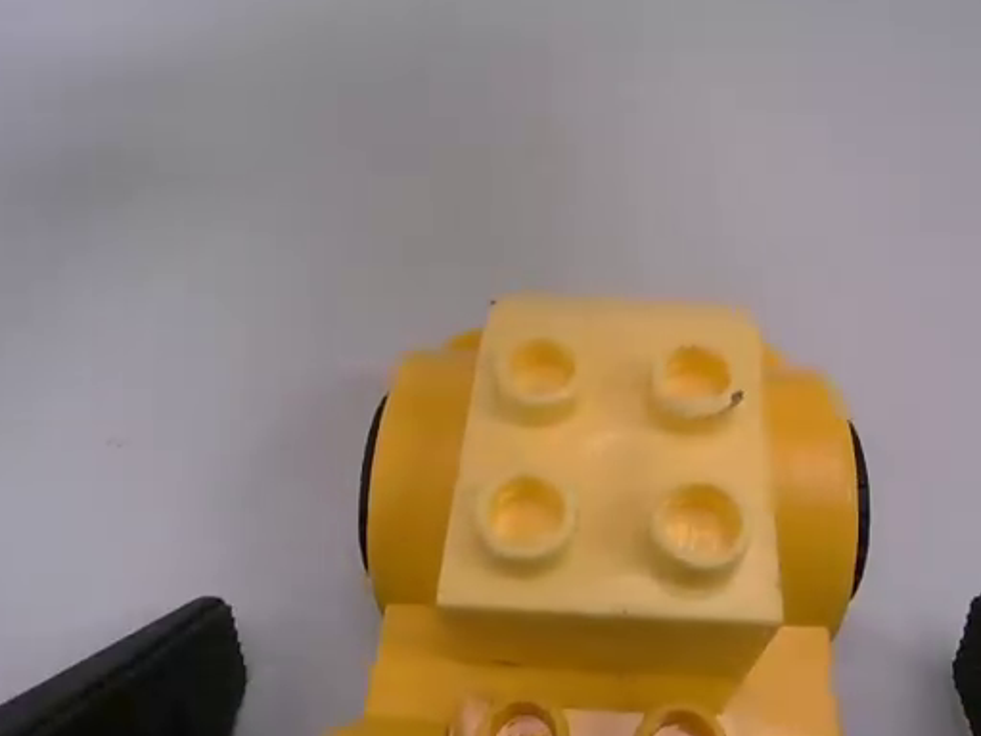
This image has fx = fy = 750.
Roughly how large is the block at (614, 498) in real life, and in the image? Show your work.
True size ≈ 4.0 cm
Edges: (605, 668), (626, 302)
Apparent size = √((626 − 605)² + (668 − 302)²) = 367 px
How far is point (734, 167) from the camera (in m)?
0.17
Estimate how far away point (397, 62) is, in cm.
18.5
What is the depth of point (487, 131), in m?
0.17
